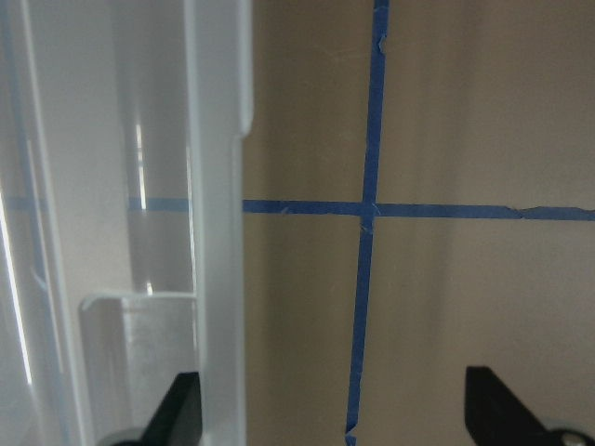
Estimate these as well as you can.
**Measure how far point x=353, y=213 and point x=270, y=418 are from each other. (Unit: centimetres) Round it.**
Somewhere around 20 centimetres.

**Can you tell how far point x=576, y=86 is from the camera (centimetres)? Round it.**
30 centimetres or so.

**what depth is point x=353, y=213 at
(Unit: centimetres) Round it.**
Maybe 32 centimetres.

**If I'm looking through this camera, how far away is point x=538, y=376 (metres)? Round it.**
Estimated at 0.36 metres.

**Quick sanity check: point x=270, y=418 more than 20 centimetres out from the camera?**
Yep

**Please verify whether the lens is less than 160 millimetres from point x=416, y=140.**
Nope

